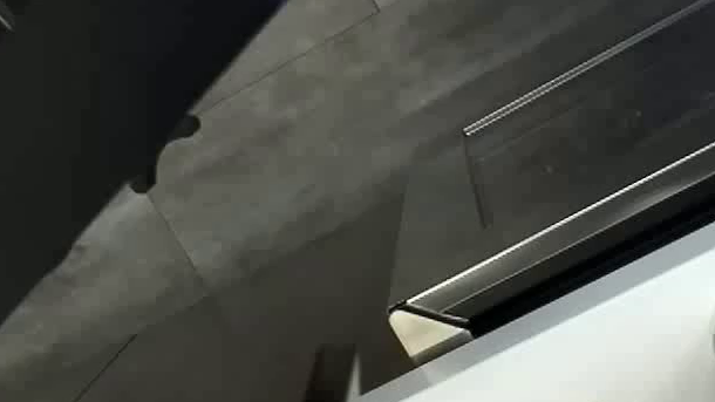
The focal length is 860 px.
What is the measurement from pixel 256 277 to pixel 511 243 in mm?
771

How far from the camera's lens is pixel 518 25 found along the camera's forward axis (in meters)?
1.27

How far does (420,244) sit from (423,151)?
2.064 feet

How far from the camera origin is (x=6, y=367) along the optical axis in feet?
4.78

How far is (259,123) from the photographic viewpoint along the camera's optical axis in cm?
133.2

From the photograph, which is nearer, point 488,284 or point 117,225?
point 488,284

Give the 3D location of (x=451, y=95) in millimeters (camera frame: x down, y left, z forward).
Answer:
(-156, -142, 1297)

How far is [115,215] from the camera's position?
4.544 feet

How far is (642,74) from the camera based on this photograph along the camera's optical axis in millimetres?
1119

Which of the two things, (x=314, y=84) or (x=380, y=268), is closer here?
(x=380, y=268)

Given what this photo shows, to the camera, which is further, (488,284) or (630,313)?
(488,284)

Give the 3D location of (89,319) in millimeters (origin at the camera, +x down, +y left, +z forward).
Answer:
(195, 433, 1424)

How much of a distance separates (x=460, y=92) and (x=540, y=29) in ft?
0.48

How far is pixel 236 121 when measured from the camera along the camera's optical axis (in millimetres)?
1336

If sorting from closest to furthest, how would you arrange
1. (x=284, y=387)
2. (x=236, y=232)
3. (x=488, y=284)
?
(x=488, y=284), (x=284, y=387), (x=236, y=232)

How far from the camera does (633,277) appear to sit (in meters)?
0.50

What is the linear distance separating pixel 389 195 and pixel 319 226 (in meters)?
0.12

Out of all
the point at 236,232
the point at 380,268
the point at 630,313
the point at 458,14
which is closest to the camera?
the point at 630,313

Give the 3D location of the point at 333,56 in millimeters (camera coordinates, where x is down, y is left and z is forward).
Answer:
(-210, 33, 1303)

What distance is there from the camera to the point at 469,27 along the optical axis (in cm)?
127.4

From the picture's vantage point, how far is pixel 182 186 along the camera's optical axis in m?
1.36

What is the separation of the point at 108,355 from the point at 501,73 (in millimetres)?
763

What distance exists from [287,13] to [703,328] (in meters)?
0.93
